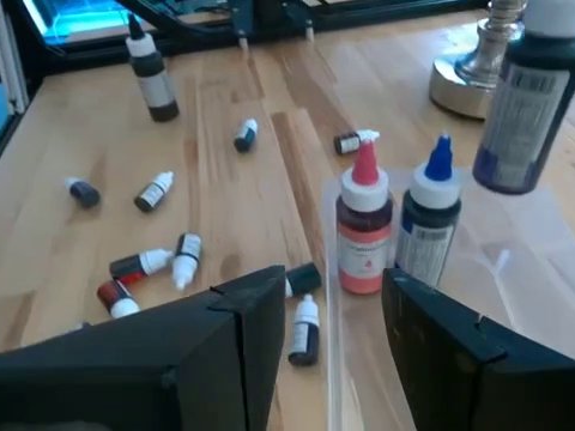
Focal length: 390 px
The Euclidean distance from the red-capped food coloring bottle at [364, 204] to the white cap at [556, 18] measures five inches.
